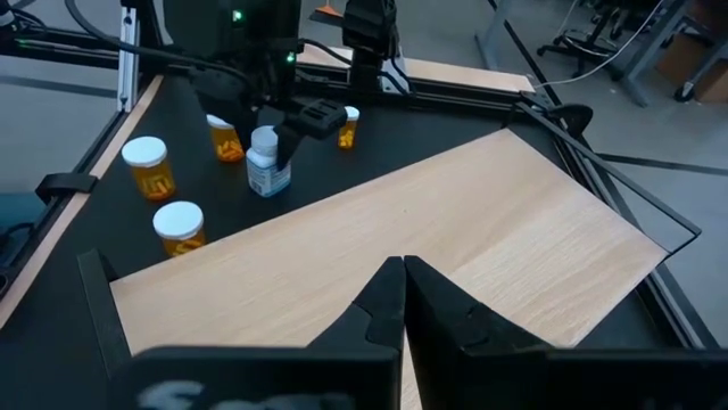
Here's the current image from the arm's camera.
Checking: how far is the point at (7, 188) from my camera right now?
a: 4.6 ft b: 8.5 ft
a: 4.6 ft
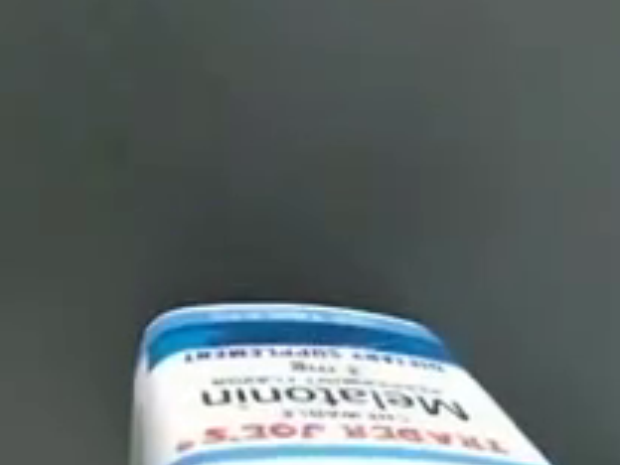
Checking: how far is the point at (93, 222) from my camera right now?
a: 0.5 ft b: 0.1 ft c: 0.2 ft d: 0.3 ft
a: 0.5 ft
